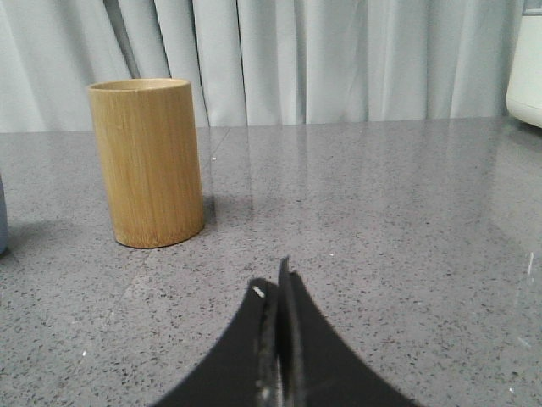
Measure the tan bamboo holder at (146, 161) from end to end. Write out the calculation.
Real size ≈ 15.2 cm
Opposite edges: (137, 77), (163, 246)
Size in pixels = √((163 - 137)² + (246 - 77)²) = 171 px
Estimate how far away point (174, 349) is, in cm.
23.8
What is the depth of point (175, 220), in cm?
34.9
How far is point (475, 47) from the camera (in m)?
0.680
